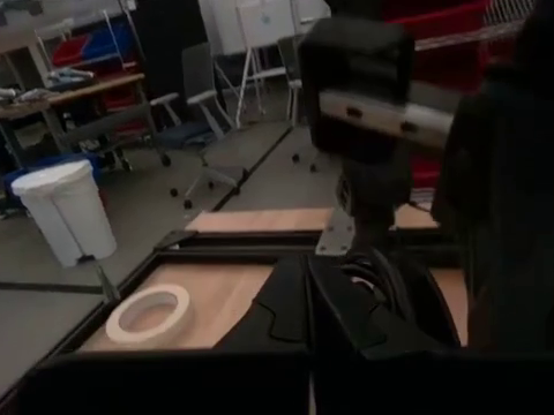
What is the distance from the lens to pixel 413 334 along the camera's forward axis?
62 mm

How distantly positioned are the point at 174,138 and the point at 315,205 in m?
1.253

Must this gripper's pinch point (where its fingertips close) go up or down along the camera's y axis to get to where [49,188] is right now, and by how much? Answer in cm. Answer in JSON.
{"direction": "up", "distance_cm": 12.9}

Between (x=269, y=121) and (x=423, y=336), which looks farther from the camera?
(x=269, y=121)

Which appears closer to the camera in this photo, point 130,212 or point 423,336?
point 423,336

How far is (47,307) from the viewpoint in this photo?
2.053 meters

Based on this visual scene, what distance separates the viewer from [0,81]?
455.5 centimetres

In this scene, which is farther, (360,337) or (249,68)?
(249,68)

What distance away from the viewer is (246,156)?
3.658 m

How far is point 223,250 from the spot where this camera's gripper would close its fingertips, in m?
0.520

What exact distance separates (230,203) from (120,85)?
177.1cm

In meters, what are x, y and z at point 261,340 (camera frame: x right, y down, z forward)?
(-0.003, 0.022, 0.060)

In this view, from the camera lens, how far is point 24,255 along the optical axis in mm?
2730

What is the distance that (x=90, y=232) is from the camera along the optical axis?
2.366 metres

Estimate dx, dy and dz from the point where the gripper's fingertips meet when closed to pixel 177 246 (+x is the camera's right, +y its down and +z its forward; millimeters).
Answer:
(-185, 48, 545)

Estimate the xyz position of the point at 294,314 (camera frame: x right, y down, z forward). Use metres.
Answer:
(0.003, 0.020, 0.070)

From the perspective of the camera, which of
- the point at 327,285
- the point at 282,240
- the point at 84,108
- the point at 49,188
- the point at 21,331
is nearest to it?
the point at 327,285

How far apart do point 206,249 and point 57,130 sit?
309.2 centimetres

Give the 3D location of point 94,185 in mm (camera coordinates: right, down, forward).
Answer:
(-1149, -140, 2338)

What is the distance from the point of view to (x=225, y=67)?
15.755ft

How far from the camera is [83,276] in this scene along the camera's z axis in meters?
2.271

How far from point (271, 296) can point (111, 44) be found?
16.840 feet

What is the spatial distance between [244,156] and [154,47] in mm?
1545

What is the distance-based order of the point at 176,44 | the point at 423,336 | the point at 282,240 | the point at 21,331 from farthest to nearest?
the point at 176,44, the point at 21,331, the point at 282,240, the point at 423,336

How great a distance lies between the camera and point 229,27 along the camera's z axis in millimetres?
4534

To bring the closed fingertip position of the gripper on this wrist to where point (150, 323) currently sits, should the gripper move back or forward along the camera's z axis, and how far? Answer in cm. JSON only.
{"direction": "forward", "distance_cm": 39.5}

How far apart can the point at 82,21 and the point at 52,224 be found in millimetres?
3665
